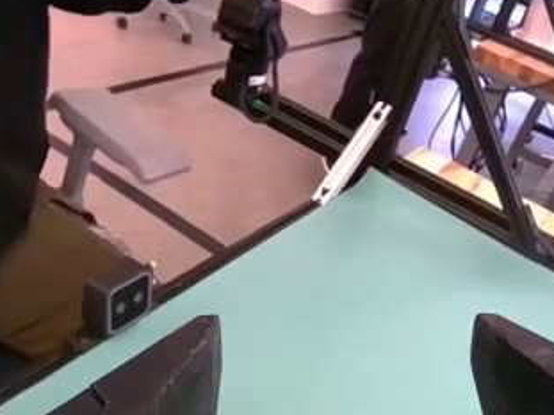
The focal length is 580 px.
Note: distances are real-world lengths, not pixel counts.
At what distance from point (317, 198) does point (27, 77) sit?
1.249ft

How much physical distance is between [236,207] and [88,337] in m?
1.58

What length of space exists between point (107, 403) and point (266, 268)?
1.690 ft

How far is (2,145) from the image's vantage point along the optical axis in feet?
2.47

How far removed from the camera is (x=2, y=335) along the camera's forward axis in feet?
2.78

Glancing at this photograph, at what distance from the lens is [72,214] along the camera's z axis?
3.013 ft

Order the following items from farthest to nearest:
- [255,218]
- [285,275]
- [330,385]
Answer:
[255,218] > [285,275] > [330,385]

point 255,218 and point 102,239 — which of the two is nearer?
point 102,239

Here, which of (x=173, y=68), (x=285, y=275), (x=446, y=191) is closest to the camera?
(x=285, y=275)

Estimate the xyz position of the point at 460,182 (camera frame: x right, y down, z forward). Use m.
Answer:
(0.260, -0.035, 0.826)

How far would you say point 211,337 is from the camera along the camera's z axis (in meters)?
0.10

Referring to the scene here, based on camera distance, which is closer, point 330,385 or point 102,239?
point 330,385

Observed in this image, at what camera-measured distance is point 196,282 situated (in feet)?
1.79

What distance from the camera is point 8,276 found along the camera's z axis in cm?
83.4

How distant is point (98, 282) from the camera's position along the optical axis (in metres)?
0.44

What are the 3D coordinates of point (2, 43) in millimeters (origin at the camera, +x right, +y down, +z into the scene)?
(-306, -182, 683)

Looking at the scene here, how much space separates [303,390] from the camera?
1.511ft

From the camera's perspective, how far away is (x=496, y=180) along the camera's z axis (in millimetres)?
755

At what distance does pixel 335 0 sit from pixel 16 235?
416.4 centimetres

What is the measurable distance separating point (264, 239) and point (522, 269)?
318mm

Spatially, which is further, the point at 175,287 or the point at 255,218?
the point at 255,218

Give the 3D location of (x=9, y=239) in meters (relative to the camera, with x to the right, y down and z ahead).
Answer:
(-0.372, 0.046, 0.833)

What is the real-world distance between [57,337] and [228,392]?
0.50 m
